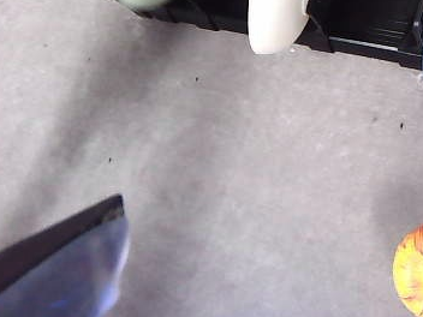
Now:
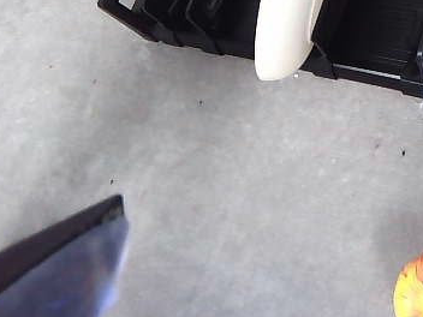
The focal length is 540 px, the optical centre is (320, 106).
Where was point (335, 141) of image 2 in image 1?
[333, 115]
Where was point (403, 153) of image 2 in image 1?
[401, 125]
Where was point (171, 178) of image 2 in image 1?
[169, 155]
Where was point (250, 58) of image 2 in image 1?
[244, 32]
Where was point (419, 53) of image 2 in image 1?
[416, 23]
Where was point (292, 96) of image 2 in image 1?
[289, 71]
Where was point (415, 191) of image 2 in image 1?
[413, 163]
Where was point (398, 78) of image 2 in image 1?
[395, 50]
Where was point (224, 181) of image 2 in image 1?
[222, 158]
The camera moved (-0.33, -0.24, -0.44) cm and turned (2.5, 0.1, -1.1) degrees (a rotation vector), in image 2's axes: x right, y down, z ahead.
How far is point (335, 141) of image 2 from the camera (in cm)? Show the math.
Match in image 1: (333, 115)
Lens distortion: small
Corrected for the turn = (333, 115) rotated by (-2.5, -0.1, 1.1) degrees = (332, 139)
Parallax in x = 332 − 335 = -3 px, too small to triangulate
Depth ≈ 48.6 cm
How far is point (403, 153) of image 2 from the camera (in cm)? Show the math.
Match in image 1: (401, 125)
Lens distortion: small
Corrected for the turn = (401, 125) rotated by (-2.5, -0.1, 1.1) degrees = (400, 150)
Parallax in x = 400 − 403 = -3 px, too small to triangulate
Depth ≈ 46.1 cm
